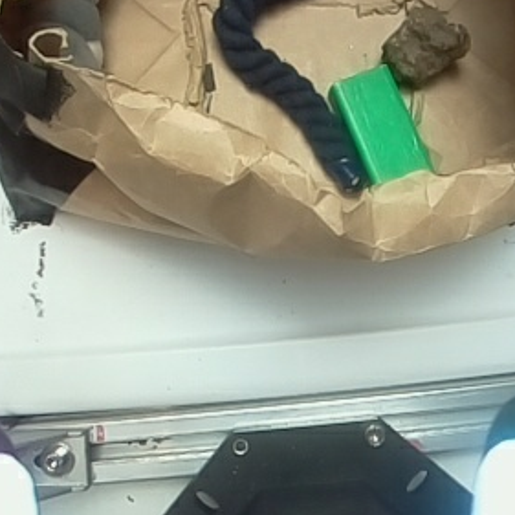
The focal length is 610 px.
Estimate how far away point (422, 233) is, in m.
0.20
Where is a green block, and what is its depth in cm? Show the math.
Pixel: (380, 125)
Opposite edges: (353, 140), (409, 114)
Size in pixels = √((409 − 353)² + (140 − 114)²) = 62 px
Actual size ≈ 2.9 cm
Depth = focal length × actual size / size in pixels = 610 × 2.9 / 62 = 28.5 cm
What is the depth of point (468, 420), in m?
0.29
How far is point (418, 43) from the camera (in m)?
0.28
